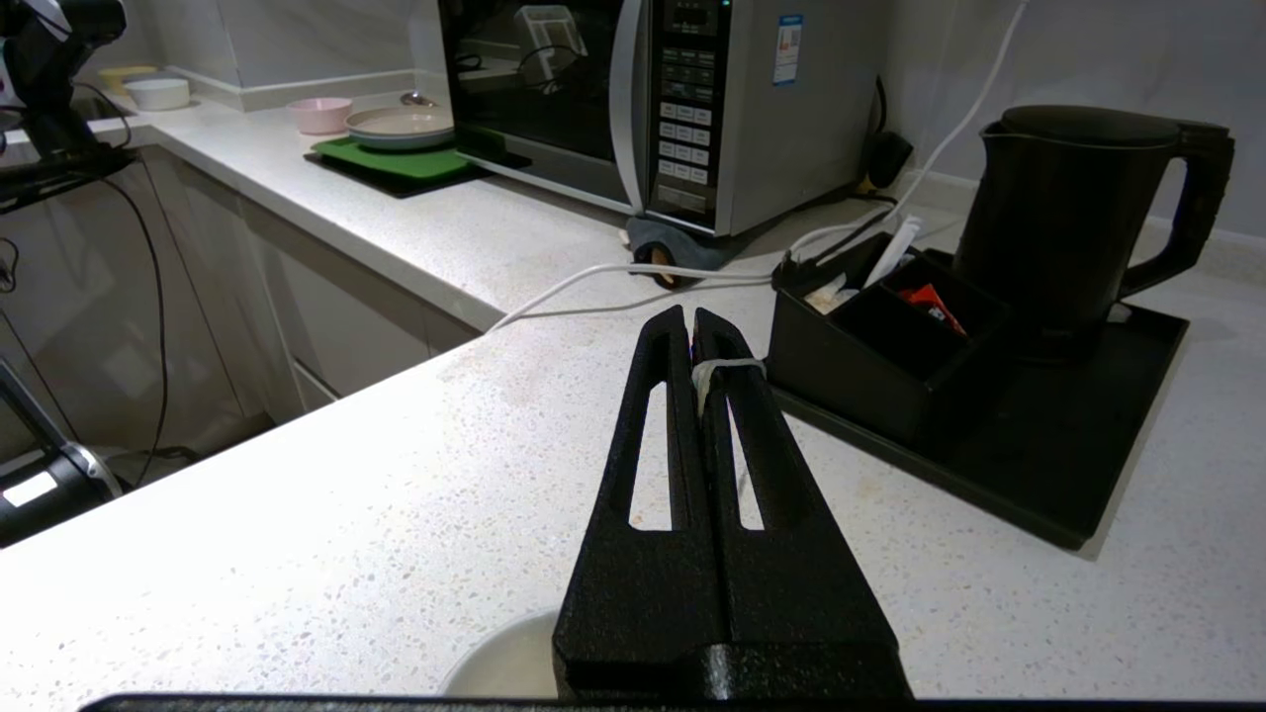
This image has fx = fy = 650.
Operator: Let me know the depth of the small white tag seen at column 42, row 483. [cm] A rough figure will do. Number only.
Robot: 92
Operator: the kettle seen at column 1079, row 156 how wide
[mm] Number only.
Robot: 184
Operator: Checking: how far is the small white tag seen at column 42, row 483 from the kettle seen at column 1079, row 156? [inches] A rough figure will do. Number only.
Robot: 51
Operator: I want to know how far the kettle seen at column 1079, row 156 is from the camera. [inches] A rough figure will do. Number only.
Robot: 18
